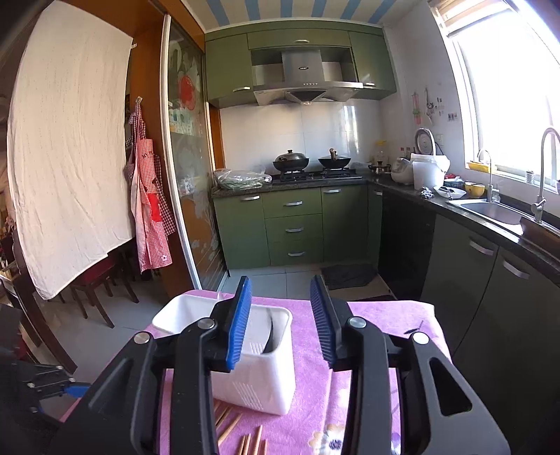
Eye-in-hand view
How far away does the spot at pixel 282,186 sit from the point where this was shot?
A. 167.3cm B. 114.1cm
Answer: A
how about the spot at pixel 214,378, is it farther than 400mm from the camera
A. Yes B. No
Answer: B
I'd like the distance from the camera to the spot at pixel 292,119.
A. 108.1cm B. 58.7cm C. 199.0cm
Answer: C
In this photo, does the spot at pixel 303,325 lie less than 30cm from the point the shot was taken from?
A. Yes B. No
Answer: B
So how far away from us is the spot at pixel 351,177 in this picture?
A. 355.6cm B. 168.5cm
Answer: B
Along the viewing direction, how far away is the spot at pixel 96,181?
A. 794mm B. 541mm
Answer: A
